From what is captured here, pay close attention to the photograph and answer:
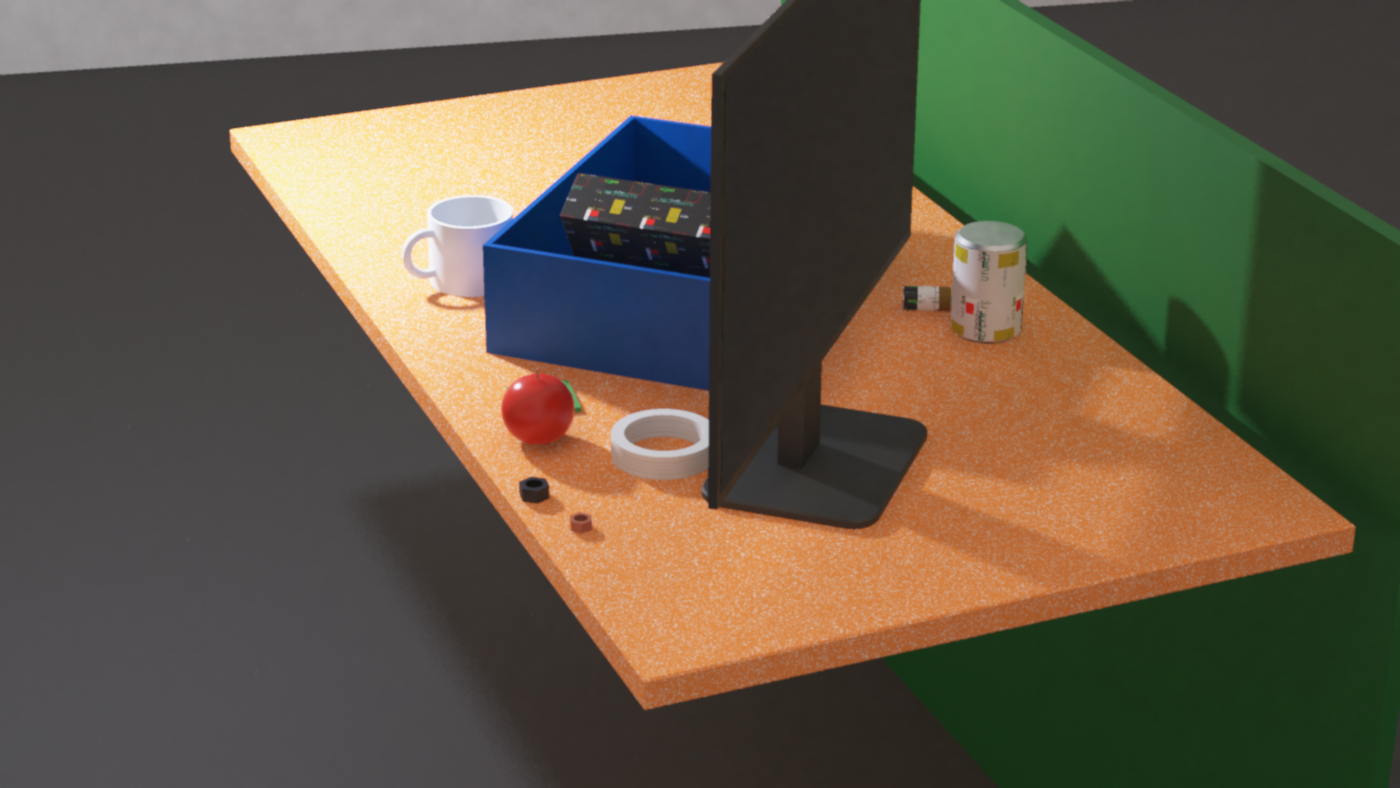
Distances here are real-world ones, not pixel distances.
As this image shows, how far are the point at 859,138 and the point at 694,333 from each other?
290 millimetres

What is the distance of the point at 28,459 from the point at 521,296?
65.13 inches

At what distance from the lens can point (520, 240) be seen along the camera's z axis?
286.0cm

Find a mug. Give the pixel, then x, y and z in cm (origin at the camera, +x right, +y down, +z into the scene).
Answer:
[458, 242], at (-25.6, -16.1, 293.7)

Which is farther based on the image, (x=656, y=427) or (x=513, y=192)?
(x=513, y=192)

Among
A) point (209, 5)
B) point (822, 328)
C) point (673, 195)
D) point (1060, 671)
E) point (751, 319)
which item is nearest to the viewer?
point (751, 319)

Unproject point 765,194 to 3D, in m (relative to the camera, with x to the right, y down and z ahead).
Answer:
(0.054, -0.166, 2.301)

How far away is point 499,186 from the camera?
10.652ft

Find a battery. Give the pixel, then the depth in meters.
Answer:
(927,298), 2.922 meters

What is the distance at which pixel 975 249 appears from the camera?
282.0cm

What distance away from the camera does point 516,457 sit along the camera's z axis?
2632 mm

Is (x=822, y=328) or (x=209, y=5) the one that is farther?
(x=209, y=5)

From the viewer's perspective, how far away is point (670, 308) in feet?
8.98

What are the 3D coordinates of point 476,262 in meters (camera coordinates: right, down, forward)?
(-0.238, -0.140, 2.947)

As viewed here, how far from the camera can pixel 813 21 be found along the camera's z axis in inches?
92.94

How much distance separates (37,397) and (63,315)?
0.31 meters

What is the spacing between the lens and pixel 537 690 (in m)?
3.63

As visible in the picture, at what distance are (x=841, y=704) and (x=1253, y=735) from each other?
0.85 metres

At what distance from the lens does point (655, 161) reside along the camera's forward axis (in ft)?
10.26
